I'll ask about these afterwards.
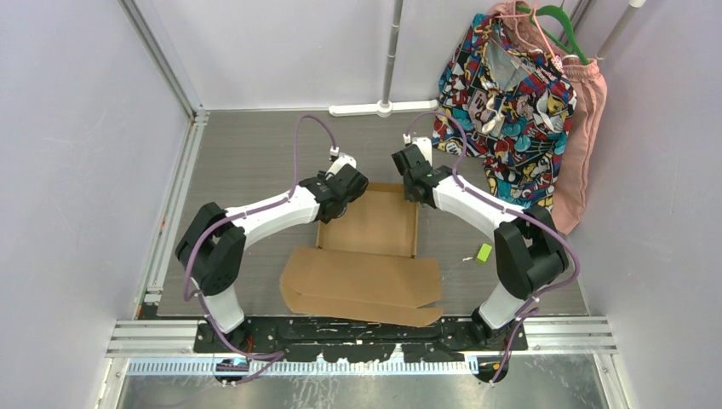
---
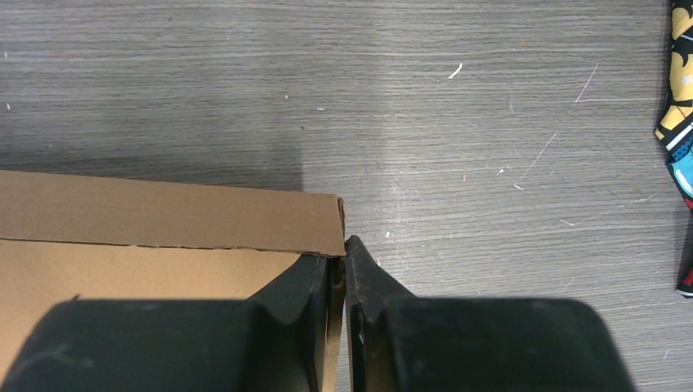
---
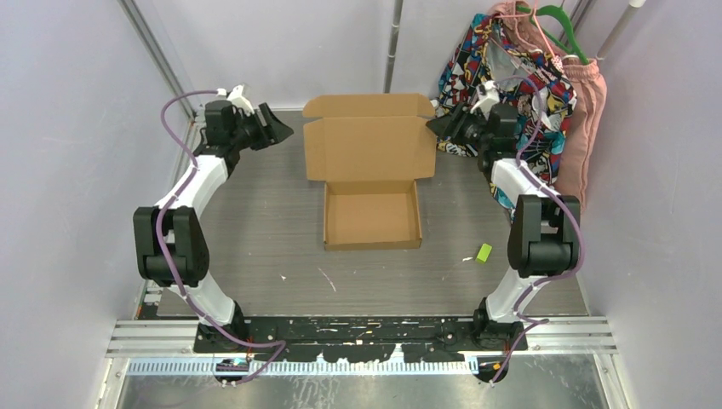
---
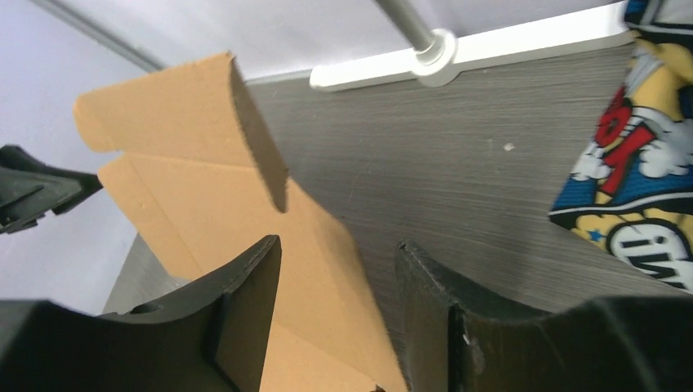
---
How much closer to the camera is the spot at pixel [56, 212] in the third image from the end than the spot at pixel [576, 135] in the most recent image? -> 15.3 cm
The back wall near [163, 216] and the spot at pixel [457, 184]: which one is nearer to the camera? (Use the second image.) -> the back wall near [163, 216]
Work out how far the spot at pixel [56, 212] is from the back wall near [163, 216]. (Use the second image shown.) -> approx. 4.3 cm
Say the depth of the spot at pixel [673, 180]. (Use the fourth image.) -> approx. 22.3 cm
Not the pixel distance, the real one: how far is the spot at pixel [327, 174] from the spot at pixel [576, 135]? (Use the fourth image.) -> approx. 27.2 cm
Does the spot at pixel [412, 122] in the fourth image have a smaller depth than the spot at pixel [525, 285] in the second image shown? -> no
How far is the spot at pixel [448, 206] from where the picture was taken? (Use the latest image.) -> approx. 34.1 cm
